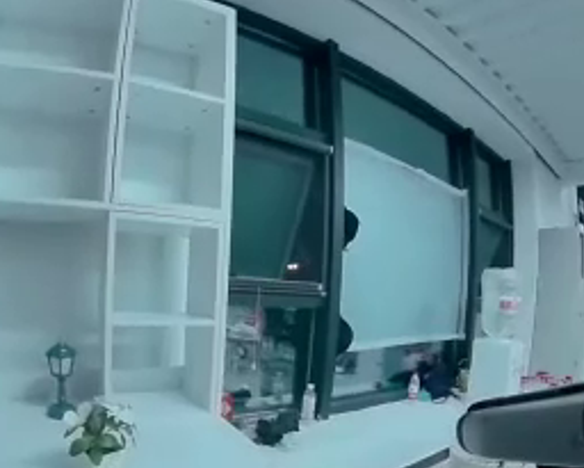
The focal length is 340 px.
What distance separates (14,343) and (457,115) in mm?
3440

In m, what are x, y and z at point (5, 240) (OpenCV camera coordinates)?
(-0.795, -0.015, 0.770)

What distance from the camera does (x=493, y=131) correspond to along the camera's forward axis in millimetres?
3225

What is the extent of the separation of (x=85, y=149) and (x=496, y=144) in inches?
147.72

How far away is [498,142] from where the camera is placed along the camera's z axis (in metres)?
3.431

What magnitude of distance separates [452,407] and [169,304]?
2.136m

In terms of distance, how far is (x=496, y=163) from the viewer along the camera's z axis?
3.738 meters

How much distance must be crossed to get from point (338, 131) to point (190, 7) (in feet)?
4.093

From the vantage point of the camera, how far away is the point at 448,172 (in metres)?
3.110

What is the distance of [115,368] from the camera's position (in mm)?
892

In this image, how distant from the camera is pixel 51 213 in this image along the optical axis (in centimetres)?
70.5

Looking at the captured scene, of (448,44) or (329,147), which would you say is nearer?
(329,147)

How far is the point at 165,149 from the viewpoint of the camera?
104.1cm

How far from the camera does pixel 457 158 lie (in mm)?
3201

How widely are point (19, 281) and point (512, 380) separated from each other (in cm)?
272.8

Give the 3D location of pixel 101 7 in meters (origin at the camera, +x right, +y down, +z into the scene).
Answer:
(-0.497, -0.684, 0.848)

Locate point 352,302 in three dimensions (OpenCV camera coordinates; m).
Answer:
(0.360, 0.390, 2.040)

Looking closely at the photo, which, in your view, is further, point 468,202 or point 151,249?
point 468,202

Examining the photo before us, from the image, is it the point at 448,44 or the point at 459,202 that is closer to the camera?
the point at 448,44

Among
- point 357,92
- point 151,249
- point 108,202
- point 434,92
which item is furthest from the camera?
point 434,92

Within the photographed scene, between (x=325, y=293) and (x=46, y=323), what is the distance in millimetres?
1373

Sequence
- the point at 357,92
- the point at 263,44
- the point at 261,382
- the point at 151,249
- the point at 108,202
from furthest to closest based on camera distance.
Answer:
1. the point at 357,92
2. the point at 263,44
3. the point at 261,382
4. the point at 151,249
5. the point at 108,202

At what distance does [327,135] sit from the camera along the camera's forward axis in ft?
6.654
